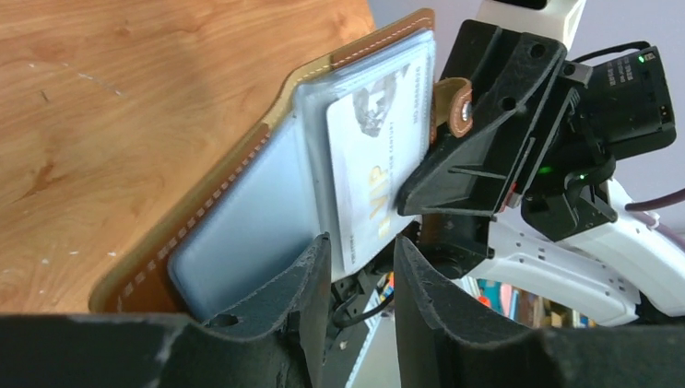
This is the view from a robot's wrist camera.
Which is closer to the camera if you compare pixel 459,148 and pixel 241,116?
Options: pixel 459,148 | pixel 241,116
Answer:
pixel 459,148
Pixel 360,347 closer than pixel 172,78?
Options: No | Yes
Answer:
No
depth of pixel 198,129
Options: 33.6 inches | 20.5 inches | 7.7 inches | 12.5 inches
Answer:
12.5 inches
